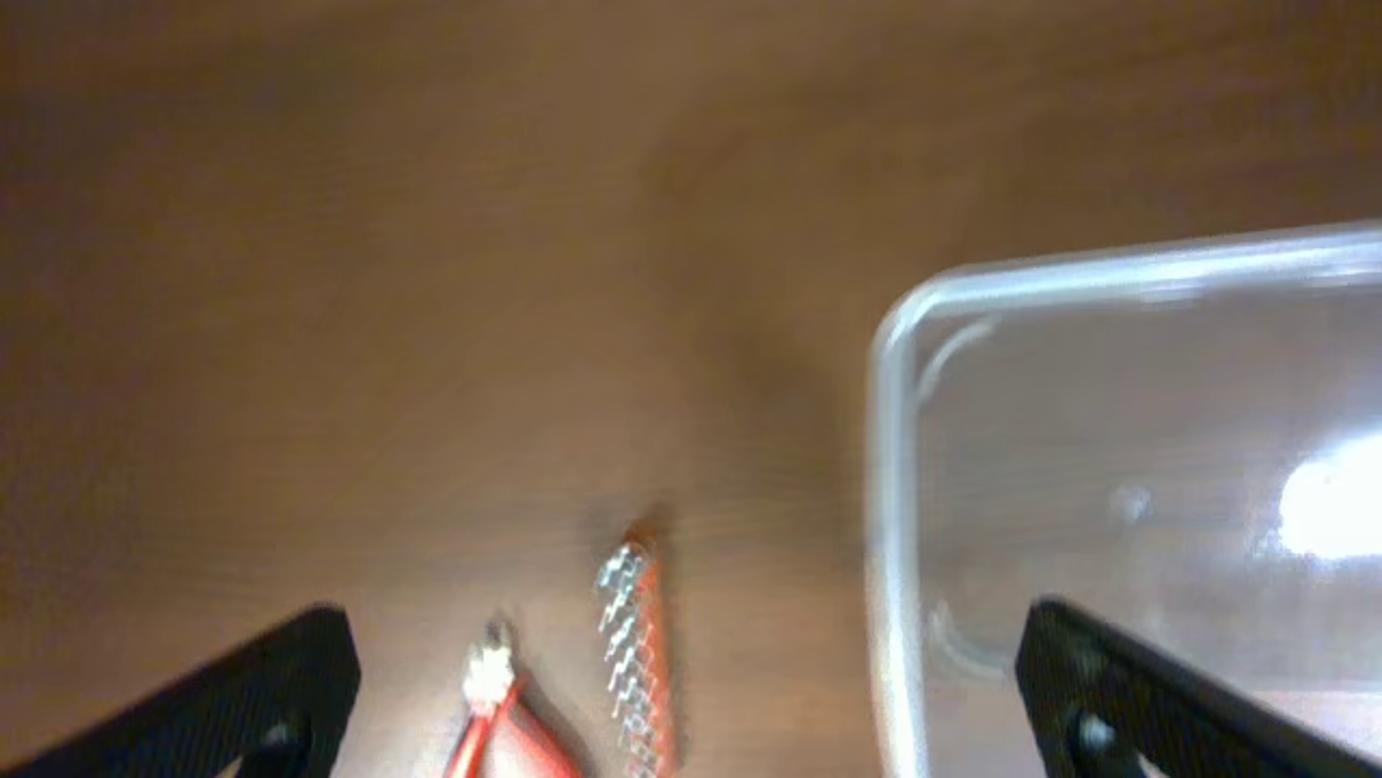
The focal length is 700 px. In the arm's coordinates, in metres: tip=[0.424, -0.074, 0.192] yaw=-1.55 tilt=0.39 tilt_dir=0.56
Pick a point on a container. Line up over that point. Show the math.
Container: at (1126, 413)
Where the gripper would land: (794, 415)
Error right in the picture ≈ 0.127 m
Error up in the picture ≈ 0.006 m
Picture right, in the arm's axes = (cos(yaw), sin(yaw)) = (cos(-1.55), sin(-1.55)) = (0.021, -1.000)
Picture up, in the arm's axes = (-sin(yaw), cos(yaw)) = (1.000, 0.021)
Move = error right × picture right + error up × picture up = 0.127 × (0.021, -1.000) + 0.006 × (1.000, 0.021) = (0.009, -0.127) m
New position = tip + move = (0.424, -0.074) + (0.009, -0.127) = (0.433, -0.201) m
Distance to move = √(0.009² + (-0.127)²) = 0.127 m
Lined up already (within 0.02 m)? 0.127 ≥ 0.02, so no
